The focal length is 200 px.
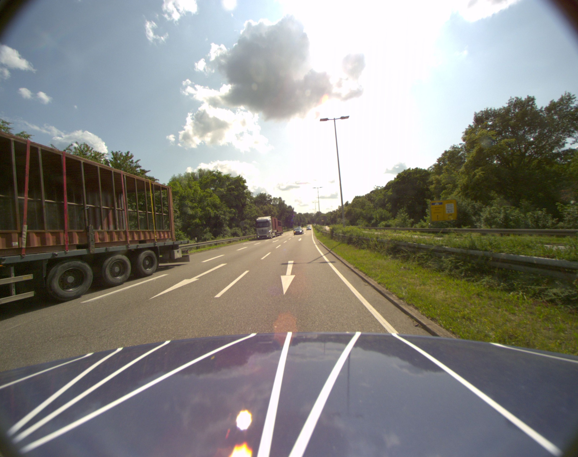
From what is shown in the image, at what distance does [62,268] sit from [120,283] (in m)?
1.75

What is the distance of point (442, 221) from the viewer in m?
22.0

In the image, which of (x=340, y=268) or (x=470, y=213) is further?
(x=470, y=213)

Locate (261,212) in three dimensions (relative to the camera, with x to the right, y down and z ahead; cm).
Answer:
(-790, -503, 5551)

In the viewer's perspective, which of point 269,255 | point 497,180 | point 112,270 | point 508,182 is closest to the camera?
point 112,270

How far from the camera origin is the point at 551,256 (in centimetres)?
357

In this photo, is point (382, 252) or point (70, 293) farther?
point (382, 252)

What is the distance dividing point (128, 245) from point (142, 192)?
3.55 metres

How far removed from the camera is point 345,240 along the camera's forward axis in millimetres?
15469

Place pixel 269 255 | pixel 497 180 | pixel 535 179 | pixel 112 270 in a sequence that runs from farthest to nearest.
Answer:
pixel 497 180 > pixel 535 179 > pixel 269 255 > pixel 112 270

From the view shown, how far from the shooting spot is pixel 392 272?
20.6ft

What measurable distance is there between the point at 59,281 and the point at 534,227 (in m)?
26.7

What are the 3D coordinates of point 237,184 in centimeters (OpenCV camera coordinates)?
(-1159, -1014, 4492)

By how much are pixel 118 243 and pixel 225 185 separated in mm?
35519

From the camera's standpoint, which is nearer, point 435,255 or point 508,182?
point 435,255

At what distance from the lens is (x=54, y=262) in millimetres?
4840

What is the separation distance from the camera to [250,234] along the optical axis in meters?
40.0

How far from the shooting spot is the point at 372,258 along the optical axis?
8.56m

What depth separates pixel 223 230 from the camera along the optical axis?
34.1 m

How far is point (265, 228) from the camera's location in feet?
115

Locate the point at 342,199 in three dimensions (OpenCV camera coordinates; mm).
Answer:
(4320, -2537, 16618)

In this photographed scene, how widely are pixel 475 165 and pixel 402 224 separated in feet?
51.9

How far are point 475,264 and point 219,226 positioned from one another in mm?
32899
